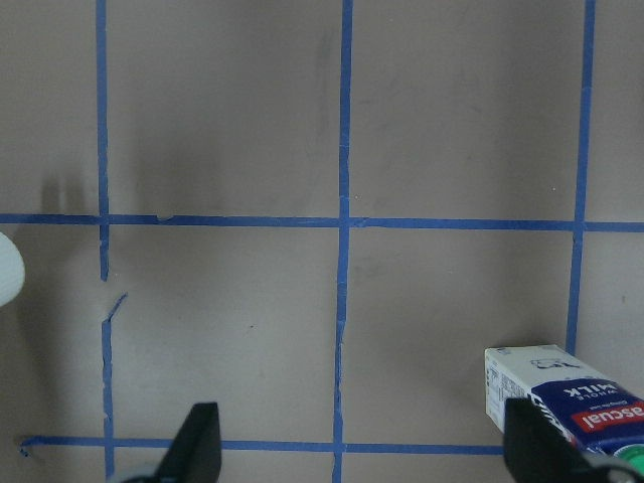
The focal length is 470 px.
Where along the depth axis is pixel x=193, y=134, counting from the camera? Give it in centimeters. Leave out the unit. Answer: 46.8
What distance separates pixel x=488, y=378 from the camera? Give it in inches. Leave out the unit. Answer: 18.8
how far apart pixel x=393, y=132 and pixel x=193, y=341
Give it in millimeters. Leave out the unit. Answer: 296
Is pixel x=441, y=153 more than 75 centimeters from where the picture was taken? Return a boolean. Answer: false
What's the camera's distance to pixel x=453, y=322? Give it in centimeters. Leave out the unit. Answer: 48.2
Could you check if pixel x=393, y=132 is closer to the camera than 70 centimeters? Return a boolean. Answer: true
